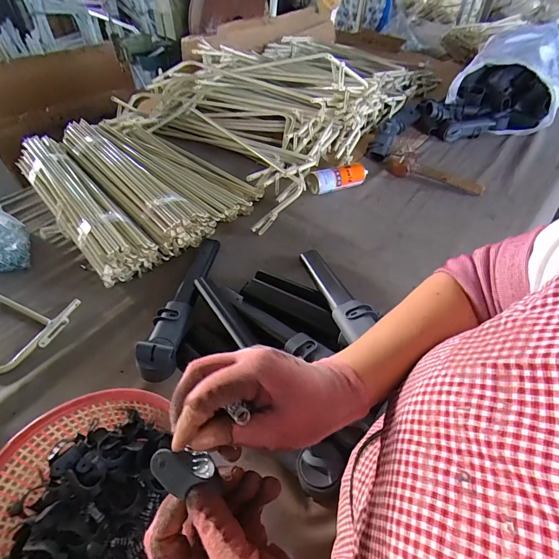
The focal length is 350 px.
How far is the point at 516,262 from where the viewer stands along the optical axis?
0.299 m

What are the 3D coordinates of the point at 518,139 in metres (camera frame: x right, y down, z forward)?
(0.896, -0.526, 1.326)

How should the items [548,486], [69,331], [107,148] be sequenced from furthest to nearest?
[107,148] → [69,331] → [548,486]

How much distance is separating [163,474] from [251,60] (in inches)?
65.02

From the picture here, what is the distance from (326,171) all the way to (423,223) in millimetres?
307

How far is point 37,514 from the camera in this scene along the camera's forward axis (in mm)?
482

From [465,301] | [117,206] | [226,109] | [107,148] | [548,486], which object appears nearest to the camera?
[548,486]

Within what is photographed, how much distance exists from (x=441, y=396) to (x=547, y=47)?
1.736 meters

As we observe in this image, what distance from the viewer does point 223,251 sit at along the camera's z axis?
0.908 metres

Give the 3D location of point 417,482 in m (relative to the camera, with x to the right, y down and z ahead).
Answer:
(0.079, 0.116, 0.203)

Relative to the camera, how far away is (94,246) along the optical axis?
802 mm

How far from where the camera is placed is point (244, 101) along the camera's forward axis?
1.332 m

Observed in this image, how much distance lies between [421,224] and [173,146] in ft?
2.792

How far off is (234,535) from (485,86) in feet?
5.460

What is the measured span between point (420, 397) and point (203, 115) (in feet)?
4.271

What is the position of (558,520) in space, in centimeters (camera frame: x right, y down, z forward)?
(11.6, 10.0, 14.7)

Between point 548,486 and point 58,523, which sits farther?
point 58,523

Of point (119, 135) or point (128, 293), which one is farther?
point (119, 135)

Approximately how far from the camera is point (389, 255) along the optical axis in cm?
87.8

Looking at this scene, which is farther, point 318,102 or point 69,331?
point 318,102

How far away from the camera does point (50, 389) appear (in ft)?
2.174

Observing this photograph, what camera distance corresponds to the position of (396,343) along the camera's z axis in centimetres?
30.5

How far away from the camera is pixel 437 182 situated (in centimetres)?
110.9
